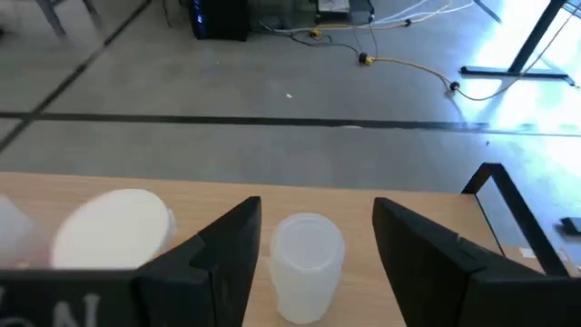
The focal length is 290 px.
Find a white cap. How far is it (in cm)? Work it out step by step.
Pixel: (113, 230)
Opposite edges: (58, 228), (173, 228)
Size in pixels = 173 - 58 = 115 px
True size ≈ 4.6 cm
Depth = focal length · true size / size in pixels = 290 · 4.6 / 115 = 11.6 cm
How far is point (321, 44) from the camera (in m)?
2.59
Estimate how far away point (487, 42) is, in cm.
262.8
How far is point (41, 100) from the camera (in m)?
1.97
